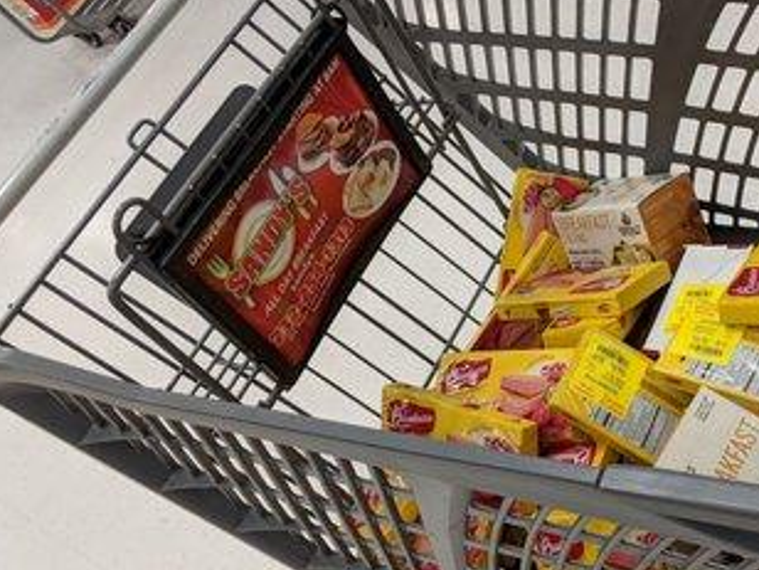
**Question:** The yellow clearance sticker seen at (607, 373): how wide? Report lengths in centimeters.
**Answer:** Close to 6.6 cm.

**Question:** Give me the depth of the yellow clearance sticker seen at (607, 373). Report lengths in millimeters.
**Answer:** The depth is 1439 mm.

